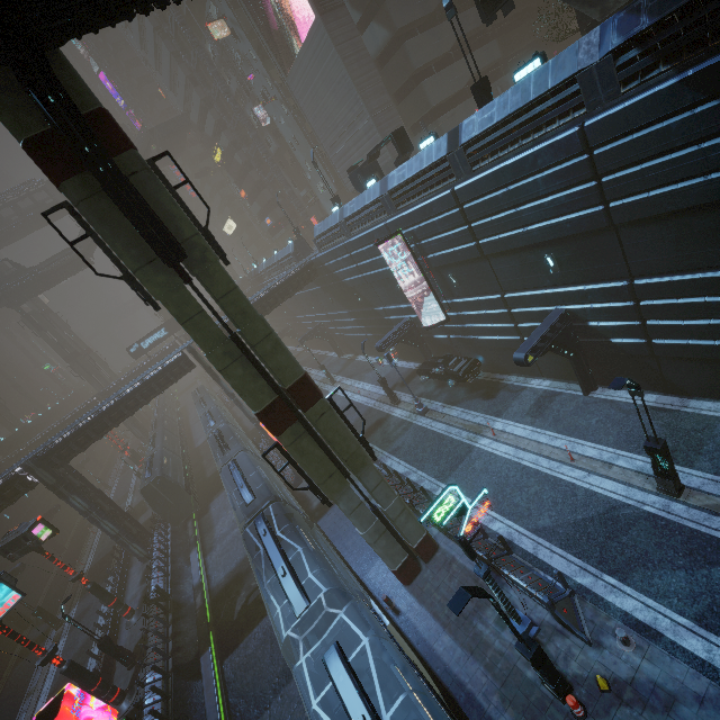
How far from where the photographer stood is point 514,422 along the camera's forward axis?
771 inches

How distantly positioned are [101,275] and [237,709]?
19.3 m

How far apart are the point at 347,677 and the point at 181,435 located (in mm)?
47744

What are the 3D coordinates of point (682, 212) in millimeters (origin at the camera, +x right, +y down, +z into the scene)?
(10212, -4687, 11406)

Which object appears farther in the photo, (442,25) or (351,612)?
(442,25)

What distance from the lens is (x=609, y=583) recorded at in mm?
11625

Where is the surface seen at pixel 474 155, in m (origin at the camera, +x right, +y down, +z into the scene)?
(4.94, -8.83, 15.57)

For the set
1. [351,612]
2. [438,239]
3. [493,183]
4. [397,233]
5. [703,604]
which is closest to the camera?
[703,604]

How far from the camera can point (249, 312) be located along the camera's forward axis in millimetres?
11430

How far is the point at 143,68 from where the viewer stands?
67312mm

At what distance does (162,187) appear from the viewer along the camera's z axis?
33.2 feet

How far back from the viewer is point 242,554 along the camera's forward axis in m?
25.3

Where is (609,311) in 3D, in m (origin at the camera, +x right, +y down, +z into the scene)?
(10.50, -2.06, 15.17)

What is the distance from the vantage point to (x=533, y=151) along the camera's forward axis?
13.2m

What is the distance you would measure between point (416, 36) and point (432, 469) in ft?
110

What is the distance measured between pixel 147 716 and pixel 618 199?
28239 mm

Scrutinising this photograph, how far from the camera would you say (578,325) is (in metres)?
16.8

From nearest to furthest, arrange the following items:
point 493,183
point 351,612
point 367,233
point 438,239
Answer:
point 351,612 < point 493,183 < point 438,239 < point 367,233

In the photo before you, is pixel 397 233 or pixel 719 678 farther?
pixel 397 233

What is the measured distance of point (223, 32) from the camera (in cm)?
4178

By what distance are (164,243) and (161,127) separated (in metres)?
62.2

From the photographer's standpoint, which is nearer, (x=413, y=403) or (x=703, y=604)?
(x=703, y=604)

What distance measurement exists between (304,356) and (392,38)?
3725 cm
